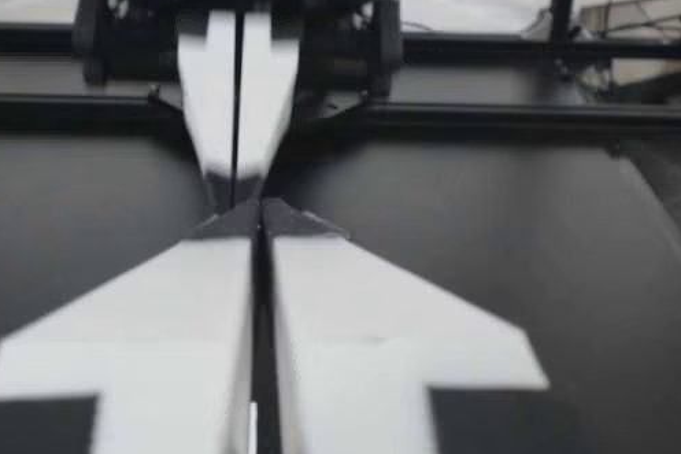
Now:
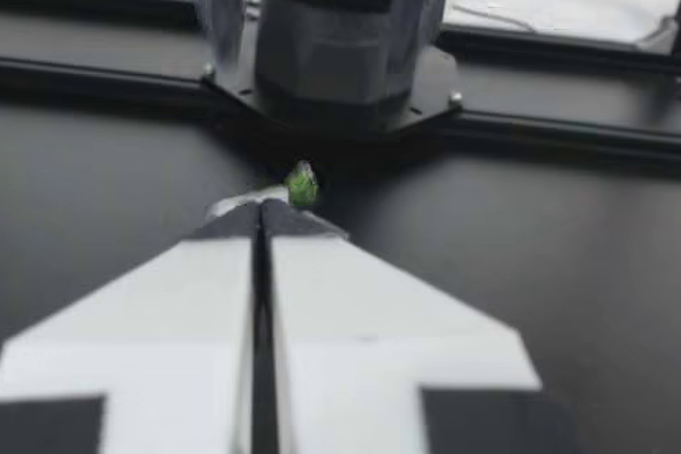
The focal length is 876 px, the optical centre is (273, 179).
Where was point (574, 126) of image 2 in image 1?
[466, 108]
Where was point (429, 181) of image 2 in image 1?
[347, 164]
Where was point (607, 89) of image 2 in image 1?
[496, 75]
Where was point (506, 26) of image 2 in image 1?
[406, 29]
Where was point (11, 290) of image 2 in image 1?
[7, 280]
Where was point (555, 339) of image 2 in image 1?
[453, 276]
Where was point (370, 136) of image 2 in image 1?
[295, 131]
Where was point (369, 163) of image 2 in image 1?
[296, 154]
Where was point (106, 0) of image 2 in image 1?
[56, 36]
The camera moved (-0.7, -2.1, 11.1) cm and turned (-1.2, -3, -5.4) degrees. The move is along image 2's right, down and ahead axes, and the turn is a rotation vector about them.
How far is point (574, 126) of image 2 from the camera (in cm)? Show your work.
In image 1: (466, 108)
Lens distortion: small
With the camera's turn undone = (466, 108) rotated by (1.2, 3, 5.4) degrees = (522, 109)
Disparity in x = 522 - 574 = -52 px
Pixels from centre = 522 - 273 = 249 px
Depth = (focal length × move right - pixels from centre × move ahead) / disparity = (876 × (-0.7) - 249 × 11.1) / (-52) = (-613.2 - 2763.9) / (-52) = -3377.1 / (-52) = 64.9 cm
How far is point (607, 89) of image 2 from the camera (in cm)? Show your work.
In image 1: (496, 75)
Lens distortion: small
With the camera's turn undone = (496, 75) rotated by (1.2, 3, 5.4) degrees = (556, 79)
Disparity in x = 556 - 607 = -51 px
Pixels from centre = 556 - 273 = 283 px
Depth = (focal length × move right - pixels from centre × move ahead) / disparity = (876 × (-0.7) - 283 × 11.1) / (-51) = (-613.2 - 3141.3) / (-51) = -3754.5 / (-51) = 73.6 cm
